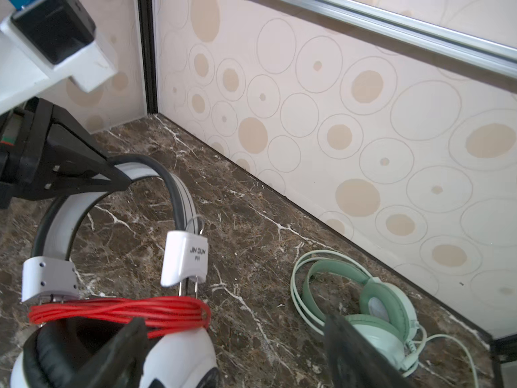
Swiping on a touchscreen showing this image from the headband at [65, 215] straight over to the white ear cup at [181, 358], would the swipe go left or right?
Answer:
right
If I poke the left side of the white ear cup at [181, 358], as seen in the image, does it move closer to the headband at [65, 215]?
Answer:
no
